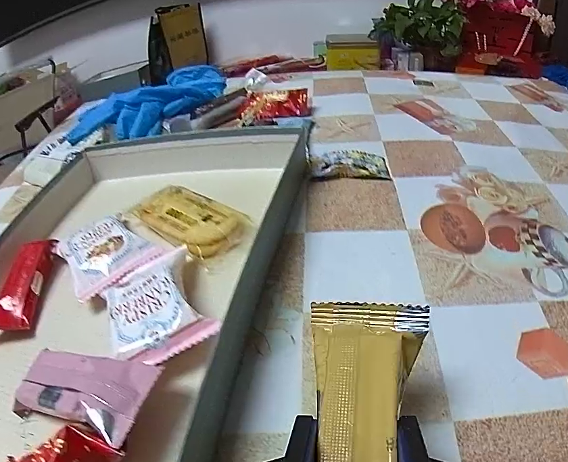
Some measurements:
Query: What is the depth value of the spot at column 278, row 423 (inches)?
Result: 6.1
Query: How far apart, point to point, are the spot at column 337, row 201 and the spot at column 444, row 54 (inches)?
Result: 46.9
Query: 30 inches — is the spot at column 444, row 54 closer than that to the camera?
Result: No.
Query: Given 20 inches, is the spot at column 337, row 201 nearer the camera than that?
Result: Yes.
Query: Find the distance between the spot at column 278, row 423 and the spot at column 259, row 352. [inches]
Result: 1.5
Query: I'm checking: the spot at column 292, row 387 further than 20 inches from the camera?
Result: No.
